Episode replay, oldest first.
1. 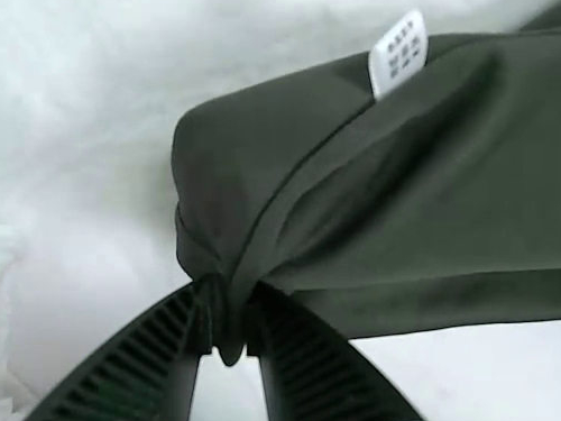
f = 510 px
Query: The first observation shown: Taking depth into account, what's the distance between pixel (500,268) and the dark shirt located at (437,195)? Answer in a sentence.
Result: The dark shirt located at (437,195) lies at a distance from pixel (500,268) of about 4.0 cm.
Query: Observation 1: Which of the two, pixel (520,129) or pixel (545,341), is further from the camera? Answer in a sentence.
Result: Depth comparison of pixel (520,129) and pixel (545,341): the farther is pixel (545,341).
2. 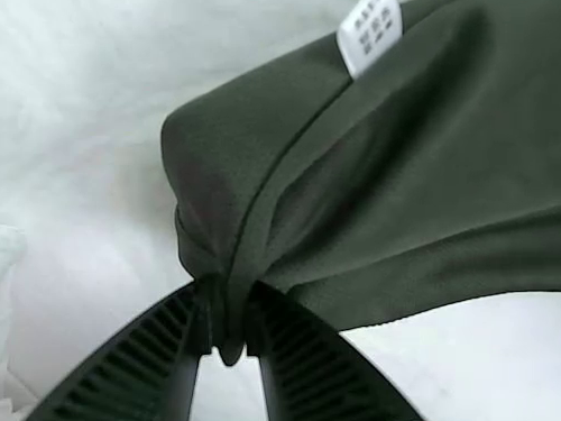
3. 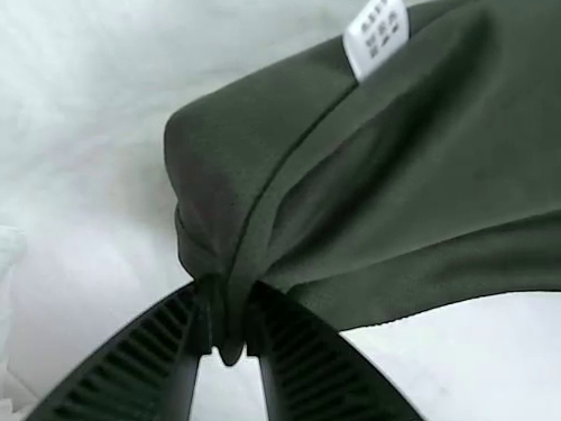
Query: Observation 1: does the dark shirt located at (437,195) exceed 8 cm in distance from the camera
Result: yes
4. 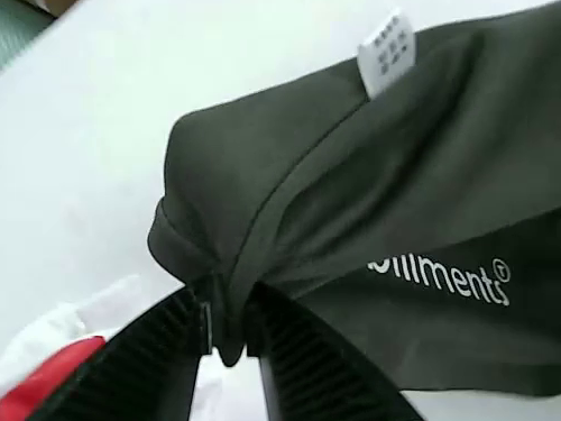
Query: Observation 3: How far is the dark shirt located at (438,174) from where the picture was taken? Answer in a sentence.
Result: The distance between the camera and the dark shirt located at (438,174) comes out to 15.7 cm.
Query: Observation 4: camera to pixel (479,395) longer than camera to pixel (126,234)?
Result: no
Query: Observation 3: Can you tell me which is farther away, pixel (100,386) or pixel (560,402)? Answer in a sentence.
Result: Seen from the camera, of pixel (100,386) and pixel (560,402) the further one is pixel (560,402).
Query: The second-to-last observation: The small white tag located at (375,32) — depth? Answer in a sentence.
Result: The distance between the lens and the small white tag located at (375,32) is 13.5 cm.
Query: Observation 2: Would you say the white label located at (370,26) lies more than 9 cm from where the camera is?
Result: yes
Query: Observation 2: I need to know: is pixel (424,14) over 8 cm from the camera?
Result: yes
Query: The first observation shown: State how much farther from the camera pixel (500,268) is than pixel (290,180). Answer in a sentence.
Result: Subtracting the depth of pixel (290,180) from that of pixel (500,268) gives 3.7 cm.
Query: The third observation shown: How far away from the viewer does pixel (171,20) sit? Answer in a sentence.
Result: Relative to the camera, pixel (171,20) sits at a depth of 14.3 cm.
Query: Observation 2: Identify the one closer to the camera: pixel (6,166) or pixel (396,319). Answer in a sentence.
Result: Comparing how far pixel (6,166) and pixel (396,319) are from the camera, the nearer is pixel (6,166).
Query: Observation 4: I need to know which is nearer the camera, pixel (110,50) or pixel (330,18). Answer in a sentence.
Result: In the depth comparison of pixel (110,50) and pixel (330,18), the closer one is pixel (330,18).
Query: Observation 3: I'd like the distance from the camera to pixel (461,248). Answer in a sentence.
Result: The range from the camera to pixel (461,248) is 17.6 cm.
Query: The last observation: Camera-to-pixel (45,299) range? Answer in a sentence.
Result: The image puts pixel (45,299) at a depth of 41.1 cm.
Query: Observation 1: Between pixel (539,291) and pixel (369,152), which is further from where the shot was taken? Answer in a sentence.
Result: In terms of distance to the camera, between pixel (369,152) and pixel (539,291) the larger belongs to pixel (539,291).
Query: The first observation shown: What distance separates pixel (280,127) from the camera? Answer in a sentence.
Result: The estimated depth of pixel (280,127) from the camera is 13.8 cm.
